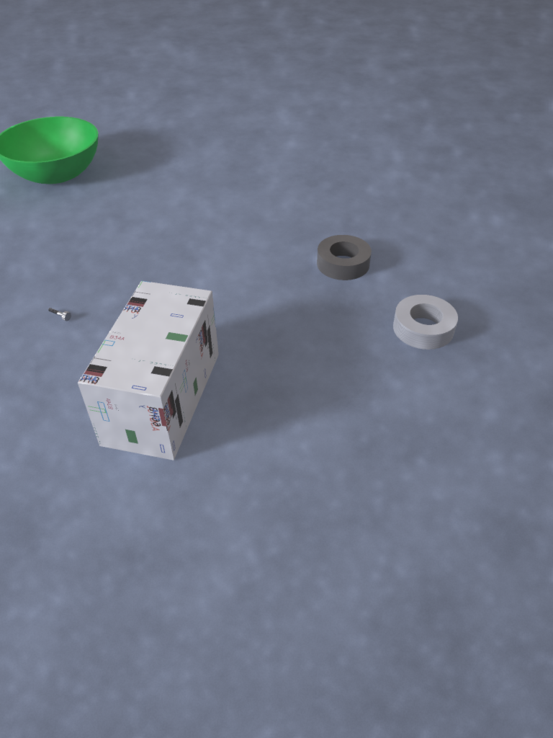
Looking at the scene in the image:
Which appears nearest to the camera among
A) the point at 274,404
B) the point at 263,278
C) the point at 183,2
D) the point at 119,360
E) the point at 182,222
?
the point at 119,360

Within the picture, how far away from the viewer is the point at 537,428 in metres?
0.520

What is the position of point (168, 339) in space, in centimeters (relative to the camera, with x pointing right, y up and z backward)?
(-8.5, 2.4, -48.5)

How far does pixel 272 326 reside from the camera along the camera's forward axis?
0.612 m

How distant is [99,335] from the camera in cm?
60.4

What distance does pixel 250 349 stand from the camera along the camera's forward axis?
0.589 m

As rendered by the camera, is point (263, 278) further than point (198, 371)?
Yes

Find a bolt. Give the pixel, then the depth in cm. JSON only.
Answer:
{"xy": [64, 315], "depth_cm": 61.2}

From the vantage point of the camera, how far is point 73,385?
1.828ft

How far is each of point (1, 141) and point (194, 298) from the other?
0.472 meters

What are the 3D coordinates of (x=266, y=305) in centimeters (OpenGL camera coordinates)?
(-1.1, 6.6, -63.5)

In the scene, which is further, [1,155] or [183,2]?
[183,2]

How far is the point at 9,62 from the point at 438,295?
946 millimetres

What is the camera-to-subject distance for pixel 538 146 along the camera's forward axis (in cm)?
88.0

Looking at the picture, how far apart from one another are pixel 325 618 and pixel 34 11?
4.706ft

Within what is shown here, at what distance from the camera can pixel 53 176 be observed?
77.5cm

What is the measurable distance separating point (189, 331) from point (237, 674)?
0.251 metres

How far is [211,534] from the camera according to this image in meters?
0.452
